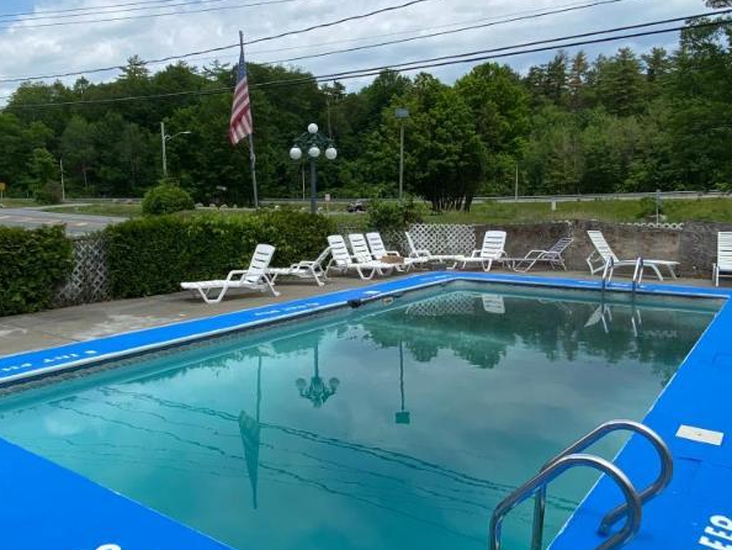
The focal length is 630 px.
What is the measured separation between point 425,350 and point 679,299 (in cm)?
609

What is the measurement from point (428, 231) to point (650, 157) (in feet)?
116

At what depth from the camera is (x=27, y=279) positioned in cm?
988

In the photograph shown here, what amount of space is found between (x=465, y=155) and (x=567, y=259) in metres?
25.8

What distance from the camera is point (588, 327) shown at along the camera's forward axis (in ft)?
32.9

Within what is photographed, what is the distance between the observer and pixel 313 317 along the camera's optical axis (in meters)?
10.5

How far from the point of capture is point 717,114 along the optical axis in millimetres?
19724

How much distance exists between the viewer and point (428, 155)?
1614 inches

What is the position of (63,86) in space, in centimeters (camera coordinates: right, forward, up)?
(-3779, 7883, 2358)

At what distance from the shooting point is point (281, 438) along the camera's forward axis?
5.54m

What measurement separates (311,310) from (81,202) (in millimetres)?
57801

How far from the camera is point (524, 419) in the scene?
5.91m

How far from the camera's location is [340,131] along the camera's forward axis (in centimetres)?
6062

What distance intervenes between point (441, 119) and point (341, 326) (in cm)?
3302

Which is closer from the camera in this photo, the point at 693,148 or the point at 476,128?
the point at 693,148

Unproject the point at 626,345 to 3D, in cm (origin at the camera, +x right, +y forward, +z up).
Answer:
(362, 874, -97)

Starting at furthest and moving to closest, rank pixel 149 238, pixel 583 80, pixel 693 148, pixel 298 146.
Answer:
1. pixel 583 80
2. pixel 693 148
3. pixel 298 146
4. pixel 149 238

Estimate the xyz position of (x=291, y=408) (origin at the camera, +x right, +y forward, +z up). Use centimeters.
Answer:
(-74, 630, -133)

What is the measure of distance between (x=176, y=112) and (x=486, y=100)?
3056 centimetres

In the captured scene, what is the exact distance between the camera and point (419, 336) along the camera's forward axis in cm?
959

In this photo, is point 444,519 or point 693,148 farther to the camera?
point 693,148

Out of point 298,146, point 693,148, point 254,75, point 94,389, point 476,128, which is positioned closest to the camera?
point 94,389

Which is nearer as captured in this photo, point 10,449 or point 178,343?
point 10,449
